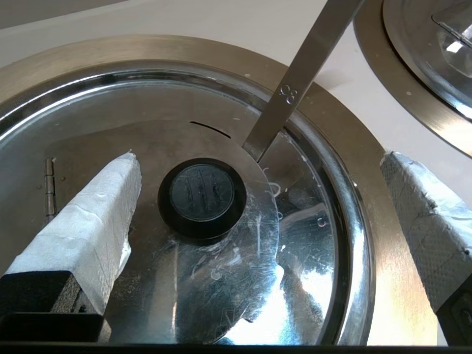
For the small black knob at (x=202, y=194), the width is 4 centimetres.
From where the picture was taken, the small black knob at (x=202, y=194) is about 16 centimetres away.
